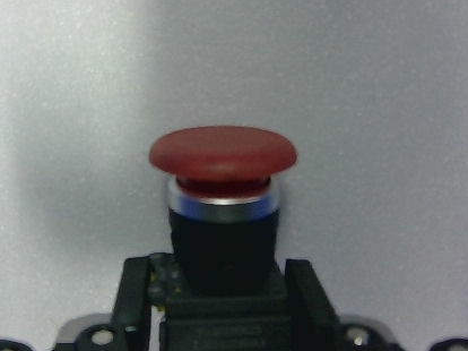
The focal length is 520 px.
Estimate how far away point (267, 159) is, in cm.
13.4
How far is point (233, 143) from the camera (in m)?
0.141
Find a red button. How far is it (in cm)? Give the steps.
Position in the image: (199, 155)
Endpoints: (149, 159), (295, 151)
Span in pixels = sqrt((295 - 149)**2 + (159 - 151)**2) = 146 px
Real span ~ 4.0 cm
Distance from the camera = focal length * real span / span in pixels = 520 * 4.0 / 146 = 14.2 cm
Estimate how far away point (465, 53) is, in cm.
16.2
